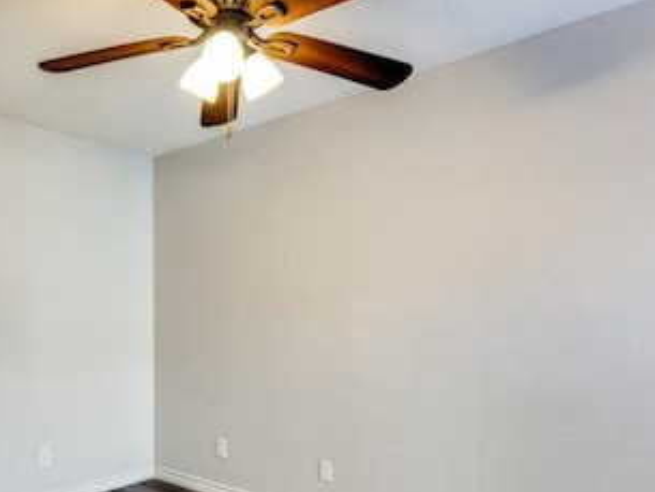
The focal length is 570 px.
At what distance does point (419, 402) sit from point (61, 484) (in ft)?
7.45

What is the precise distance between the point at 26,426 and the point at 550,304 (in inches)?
114

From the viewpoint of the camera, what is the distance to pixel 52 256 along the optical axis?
11.0 ft

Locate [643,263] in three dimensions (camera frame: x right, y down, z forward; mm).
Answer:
(1166, 93, 2541)

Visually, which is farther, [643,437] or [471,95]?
[471,95]

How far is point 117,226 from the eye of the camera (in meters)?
3.83

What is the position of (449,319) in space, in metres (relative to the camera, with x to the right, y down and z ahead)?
(0.55, 0.37, 2.92)

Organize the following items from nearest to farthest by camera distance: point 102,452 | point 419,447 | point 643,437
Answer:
point 643,437 < point 419,447 < point 102,452

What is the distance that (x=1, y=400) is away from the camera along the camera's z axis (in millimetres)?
2940

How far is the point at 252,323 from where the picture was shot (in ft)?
11.6

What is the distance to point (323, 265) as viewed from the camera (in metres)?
3.32

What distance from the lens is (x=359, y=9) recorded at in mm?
2419

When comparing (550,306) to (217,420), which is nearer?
(550,306)

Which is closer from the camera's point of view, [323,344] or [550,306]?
[550,306]

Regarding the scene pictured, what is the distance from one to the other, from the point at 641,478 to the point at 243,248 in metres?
2.29

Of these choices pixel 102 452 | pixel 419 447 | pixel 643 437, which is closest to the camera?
pixel 643 437

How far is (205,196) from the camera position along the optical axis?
12.7ft

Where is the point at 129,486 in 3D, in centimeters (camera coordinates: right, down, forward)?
(-138, 169, 363)

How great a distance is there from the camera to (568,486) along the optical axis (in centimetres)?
257

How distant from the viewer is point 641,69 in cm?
263

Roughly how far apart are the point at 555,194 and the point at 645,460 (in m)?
1.12

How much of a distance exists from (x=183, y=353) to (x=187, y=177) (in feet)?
4.09

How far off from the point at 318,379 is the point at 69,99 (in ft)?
6.85
